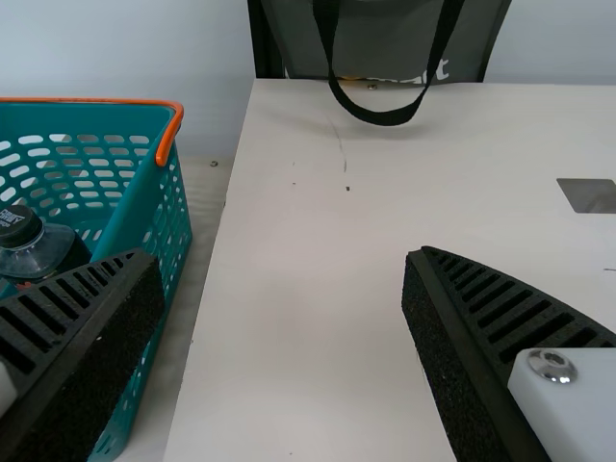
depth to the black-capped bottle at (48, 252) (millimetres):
360
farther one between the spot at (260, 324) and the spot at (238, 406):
spot at (260, 324)
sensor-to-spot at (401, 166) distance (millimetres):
426
